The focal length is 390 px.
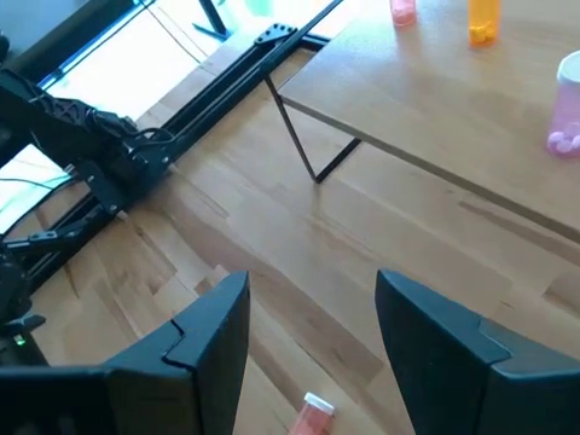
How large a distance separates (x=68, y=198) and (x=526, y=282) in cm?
68.9

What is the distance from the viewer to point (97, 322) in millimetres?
503

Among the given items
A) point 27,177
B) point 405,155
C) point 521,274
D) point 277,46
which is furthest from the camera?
point 27,177

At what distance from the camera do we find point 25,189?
74.1 centimetres

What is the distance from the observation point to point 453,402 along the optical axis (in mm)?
69

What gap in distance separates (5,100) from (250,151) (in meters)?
0.306

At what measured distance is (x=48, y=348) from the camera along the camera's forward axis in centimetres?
50.5

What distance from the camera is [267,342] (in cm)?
40.8

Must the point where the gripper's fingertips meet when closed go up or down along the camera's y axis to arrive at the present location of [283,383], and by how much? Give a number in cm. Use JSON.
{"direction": "down", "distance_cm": 14.3}

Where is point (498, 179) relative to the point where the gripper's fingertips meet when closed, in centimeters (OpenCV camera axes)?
(12.8, -4.4, 14.9)

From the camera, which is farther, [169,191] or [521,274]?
[169,191]

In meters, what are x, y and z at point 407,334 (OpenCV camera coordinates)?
(0.026, 0.026, 0.087)

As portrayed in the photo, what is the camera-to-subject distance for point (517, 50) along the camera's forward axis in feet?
1.023

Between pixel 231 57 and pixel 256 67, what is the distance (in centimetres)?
8.6

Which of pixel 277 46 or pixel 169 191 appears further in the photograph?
pixel 277 46

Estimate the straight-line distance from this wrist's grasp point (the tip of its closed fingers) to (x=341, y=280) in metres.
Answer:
0.317

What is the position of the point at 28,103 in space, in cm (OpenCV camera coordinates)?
(-31.3, -13.6, 45.7)

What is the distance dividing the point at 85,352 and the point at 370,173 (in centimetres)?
42.0

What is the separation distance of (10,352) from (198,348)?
28.8 cm

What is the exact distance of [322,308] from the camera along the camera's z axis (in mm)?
409

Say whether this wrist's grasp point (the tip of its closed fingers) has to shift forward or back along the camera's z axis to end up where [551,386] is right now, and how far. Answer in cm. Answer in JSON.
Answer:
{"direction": "back", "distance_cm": 6.1}

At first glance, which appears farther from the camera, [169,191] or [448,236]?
[169,191]

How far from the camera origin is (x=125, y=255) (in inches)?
21.77

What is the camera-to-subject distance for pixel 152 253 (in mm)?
536

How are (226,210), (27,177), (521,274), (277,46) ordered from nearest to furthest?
(521,274)
(226,210)
(277,46)
(27,177)

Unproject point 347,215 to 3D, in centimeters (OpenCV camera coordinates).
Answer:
(6.7, -0.2, 46.2)

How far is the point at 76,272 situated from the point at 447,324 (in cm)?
60.4
